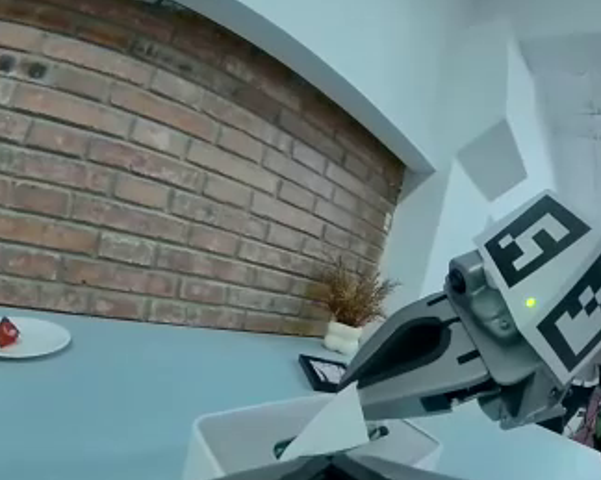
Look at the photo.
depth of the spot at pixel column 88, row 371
Around 28.4 cm
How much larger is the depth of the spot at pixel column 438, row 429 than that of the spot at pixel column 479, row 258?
Around 19.0 cm
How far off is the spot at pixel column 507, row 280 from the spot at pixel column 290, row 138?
Around 71.2 cm
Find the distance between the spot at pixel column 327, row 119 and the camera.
Around 83.1 cm
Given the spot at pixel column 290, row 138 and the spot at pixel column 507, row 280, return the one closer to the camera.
The spot at pixel column 507, row 280
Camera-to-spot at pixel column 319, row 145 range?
Around 82.3 cm
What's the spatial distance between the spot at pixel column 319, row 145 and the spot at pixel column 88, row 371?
Around 75.8 cm
